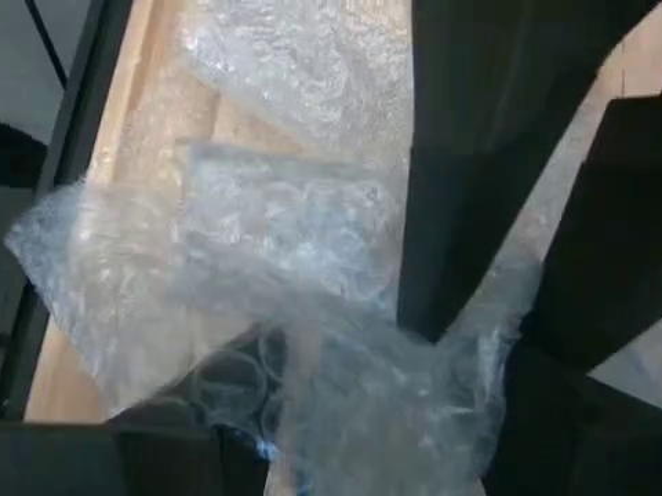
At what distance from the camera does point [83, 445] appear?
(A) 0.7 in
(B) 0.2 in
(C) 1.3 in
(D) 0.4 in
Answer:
C
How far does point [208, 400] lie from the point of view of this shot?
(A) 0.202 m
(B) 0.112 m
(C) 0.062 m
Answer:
C
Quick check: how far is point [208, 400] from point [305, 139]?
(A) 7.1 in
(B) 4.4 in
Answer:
A
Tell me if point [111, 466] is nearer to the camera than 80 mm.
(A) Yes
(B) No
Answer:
A
